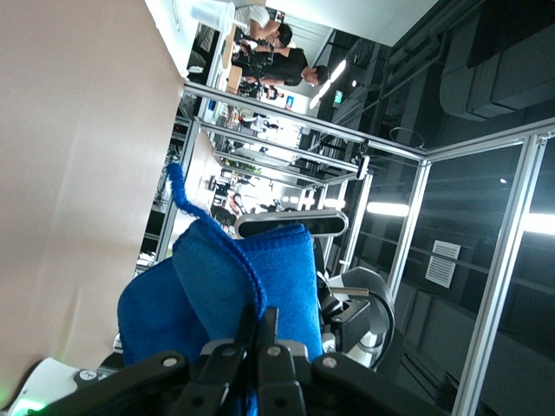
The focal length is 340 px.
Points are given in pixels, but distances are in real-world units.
### Straight-line distance, the point at (x=536, y=159) to the point at (x=159, y=384)? Reply in plain English.
As the crow flies, the point at (x=536, y=159) to the point at (x=159, y=384) is 118.1 centimetres.

### Find the distance between the point at (x=232, y=254) and the camera. Reply in plain English.
The camera sees the point at (x=232, y=254) at a depth of 16.4 centimetres.

### How far is the point at (x=81, y=29) from the point at (x=56, y=191)? Reply in plain English.
The estimated distance from the point at (x=56, y=191) to the point at (x=81, y=29) is 32.0 centimetres.

### Who's farther from the camera here, the point at (x=101, y=282) or the point at (x=239, y=346)? Reply in plain English.
Comparing how far the point at (x=101, y=282) and the point at (x=239, y=346) are from the camera, the farther is the point at (x=101, y=282).

